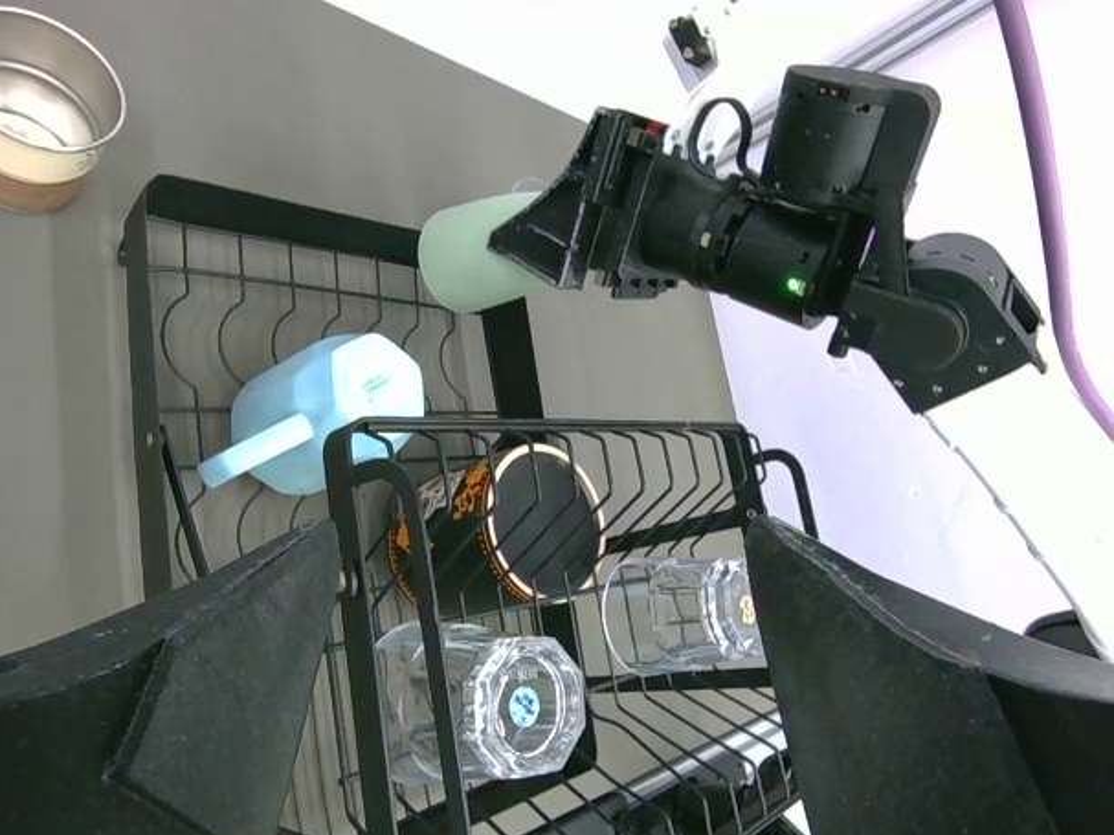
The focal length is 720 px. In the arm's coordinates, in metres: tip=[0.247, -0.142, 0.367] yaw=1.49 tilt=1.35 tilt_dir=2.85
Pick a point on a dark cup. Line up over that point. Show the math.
Dark cup: at (527, 533)
Going straight down, the gripper lands at: (110, 657)
Offset right in the image ≈ 0.183 m
Offset up in the image ≈ 0.077 m
Image right, in the arm's axes = (cos(yaw), sin(yaw)) = (cos(1.49), sin(1.49)) = (0.081, 0.997)
Image up, in the arm's axes = (-sin(yaw), cos(yaw)) = (-0.997, 0.081)
Move = offset right * image right + offset up * image up = 0.183 * (0.081, 0.997) + 0.077 * (-0.997, 0.081) = (-0.062, 0.189) m
Goal = tip + move = (0.247, -0.142) + (-0.062, 0.189) = (0.185, 0.047) m
Distance to move = sqrt((-0.062)^2 + 0.189^2) = 0.199 m
Lined up before moving (within 0.02 m)? 0.199 >= 0.02, so no
